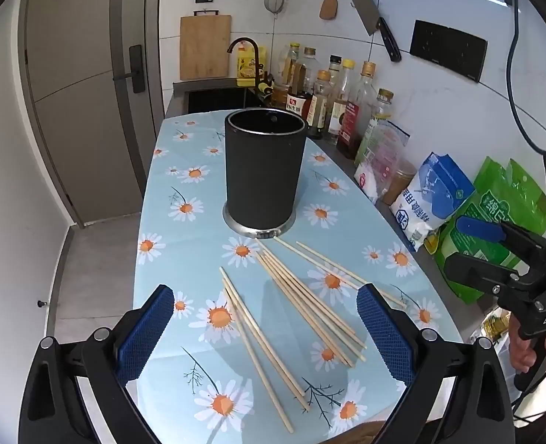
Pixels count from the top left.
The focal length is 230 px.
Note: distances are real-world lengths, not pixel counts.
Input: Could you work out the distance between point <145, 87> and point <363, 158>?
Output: 1.164 metres
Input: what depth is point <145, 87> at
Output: 0.936 metres
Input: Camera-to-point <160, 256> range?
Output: 0.300 metres
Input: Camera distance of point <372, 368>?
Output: 0.214 metres
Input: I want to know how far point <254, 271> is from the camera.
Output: 0.302 metres
